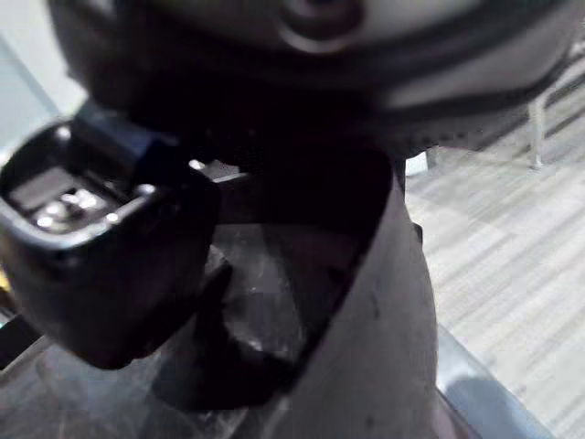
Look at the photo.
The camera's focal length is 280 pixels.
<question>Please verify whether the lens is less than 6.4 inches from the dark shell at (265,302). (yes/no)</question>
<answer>Yes</answer>
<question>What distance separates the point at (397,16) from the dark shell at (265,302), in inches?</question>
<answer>3.7 inches</answer>
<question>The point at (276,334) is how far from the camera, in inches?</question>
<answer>4.1 inches</answer>
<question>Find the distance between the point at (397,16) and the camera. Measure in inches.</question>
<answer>2.1 inches</answer>
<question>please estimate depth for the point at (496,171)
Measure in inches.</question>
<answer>45.1 inches</answer>
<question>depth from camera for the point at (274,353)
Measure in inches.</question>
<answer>4.2 inches</answer>
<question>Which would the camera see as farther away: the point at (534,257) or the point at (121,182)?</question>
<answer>The point at (534,257)</answer>
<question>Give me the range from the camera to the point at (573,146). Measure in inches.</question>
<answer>42.2 inches</answer>
